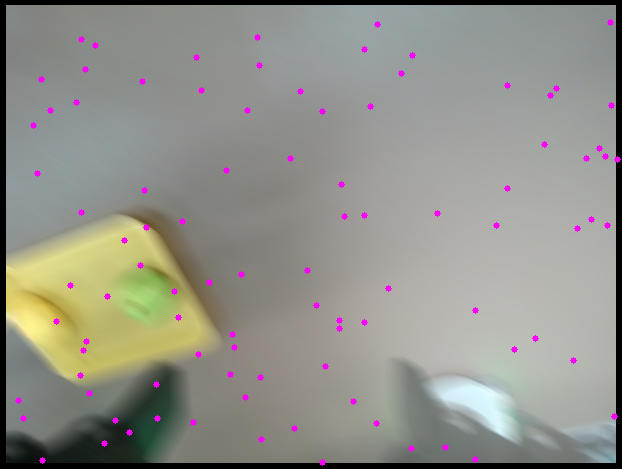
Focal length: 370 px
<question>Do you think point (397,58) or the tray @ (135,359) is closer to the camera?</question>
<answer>Going with point (397,58).</answer>
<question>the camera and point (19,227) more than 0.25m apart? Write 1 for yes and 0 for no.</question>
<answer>1</answer>
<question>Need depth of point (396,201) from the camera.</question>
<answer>Maybe 0.561m.</answer>
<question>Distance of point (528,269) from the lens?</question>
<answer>0.603m or so.</answer>
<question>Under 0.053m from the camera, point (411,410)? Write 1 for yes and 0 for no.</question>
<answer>0</answer>
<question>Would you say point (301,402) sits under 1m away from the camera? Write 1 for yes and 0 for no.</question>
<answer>1</answer>
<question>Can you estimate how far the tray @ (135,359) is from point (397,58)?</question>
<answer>I get 0.673m.</answer>
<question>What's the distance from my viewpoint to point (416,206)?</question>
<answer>Depth: 0.564m.</answer>
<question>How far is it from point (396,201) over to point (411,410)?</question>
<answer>Best guess: 0.459m.</answer>
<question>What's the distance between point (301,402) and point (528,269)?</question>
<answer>About 0.499m apart.</answer>
